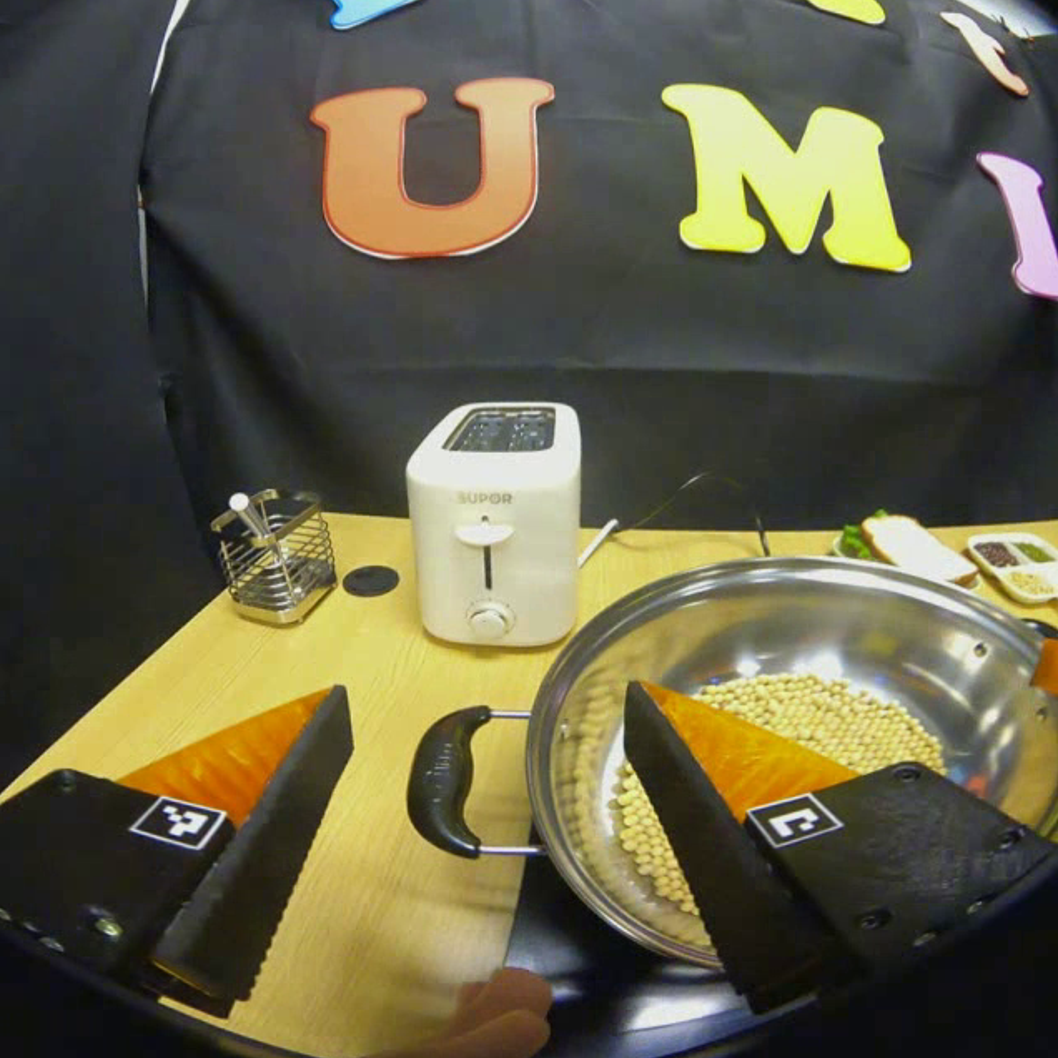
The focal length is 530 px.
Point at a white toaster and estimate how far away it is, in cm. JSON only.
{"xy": [498, 458], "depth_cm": 34.9}
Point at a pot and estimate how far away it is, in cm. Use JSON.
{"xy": [845, 619], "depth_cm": 25.8}
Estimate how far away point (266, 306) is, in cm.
60.6
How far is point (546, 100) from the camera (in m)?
0.509
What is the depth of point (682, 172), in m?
0.536
